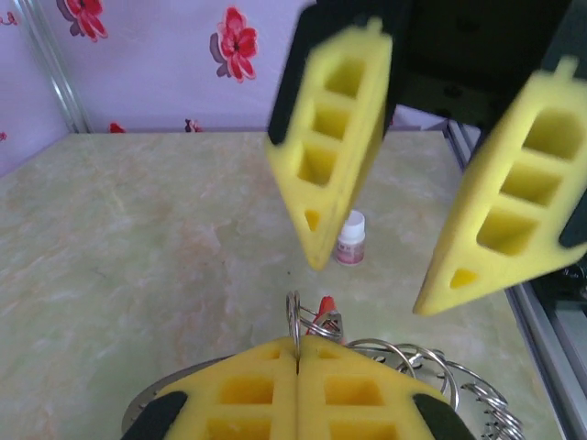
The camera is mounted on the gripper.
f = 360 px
what depth is pixel (16, 279) at
Use inches. Reply in plain English.
=> That's 15.0 in.
what depth is pixel (70, 302) at
Use inches. Reply in plain English.
=> That's 13.7 in.
what depth is pixel (142, 271) at
Use inches. Reply in plain English.
=> That's 14.8 in.
